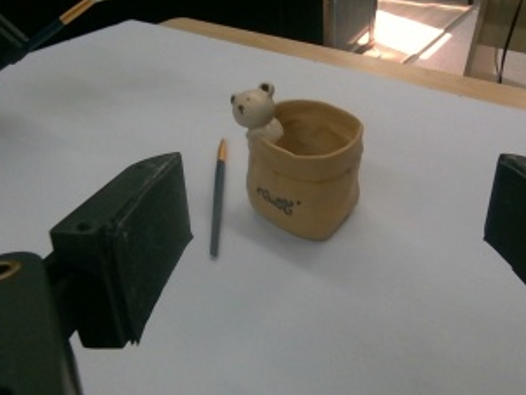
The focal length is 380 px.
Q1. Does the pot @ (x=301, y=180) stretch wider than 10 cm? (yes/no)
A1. No.

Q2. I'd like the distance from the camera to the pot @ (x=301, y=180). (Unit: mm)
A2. The camera is 242 mm from the pot @ (x=301, y=180).

